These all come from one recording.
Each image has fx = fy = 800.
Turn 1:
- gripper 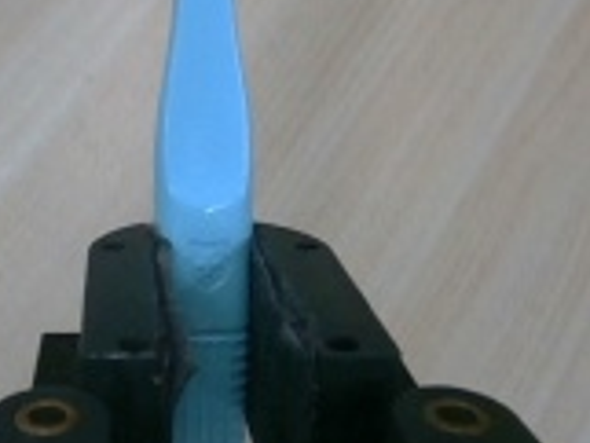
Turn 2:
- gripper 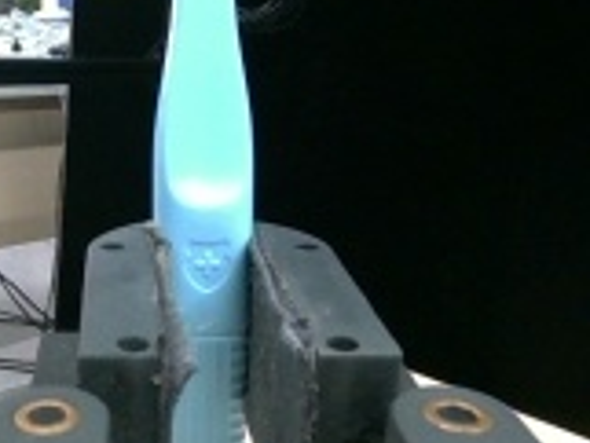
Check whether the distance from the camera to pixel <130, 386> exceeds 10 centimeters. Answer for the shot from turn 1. no
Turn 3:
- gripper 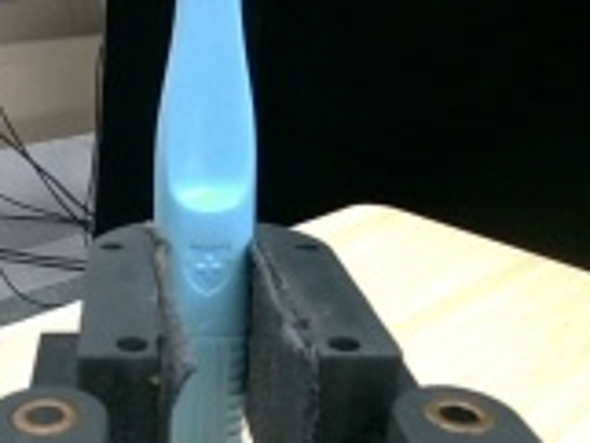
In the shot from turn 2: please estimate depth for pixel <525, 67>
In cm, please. 112.1 centimeters
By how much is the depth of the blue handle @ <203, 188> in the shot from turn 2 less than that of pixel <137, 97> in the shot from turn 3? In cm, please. 126.4 centimeters
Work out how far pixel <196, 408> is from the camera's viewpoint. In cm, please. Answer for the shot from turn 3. 10.3 centimeters
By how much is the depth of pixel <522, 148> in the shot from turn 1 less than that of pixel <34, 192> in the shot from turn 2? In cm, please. 146.0 centimeters
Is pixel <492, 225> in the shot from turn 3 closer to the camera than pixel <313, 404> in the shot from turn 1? no
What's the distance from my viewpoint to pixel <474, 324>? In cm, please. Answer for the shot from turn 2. 120.5 centimeters
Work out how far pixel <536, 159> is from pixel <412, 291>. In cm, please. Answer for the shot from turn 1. 4.3 centimeters
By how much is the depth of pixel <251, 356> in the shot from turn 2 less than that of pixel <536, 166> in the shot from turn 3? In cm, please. 105.2 centimeters
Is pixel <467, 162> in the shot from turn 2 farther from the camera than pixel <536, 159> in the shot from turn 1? yes
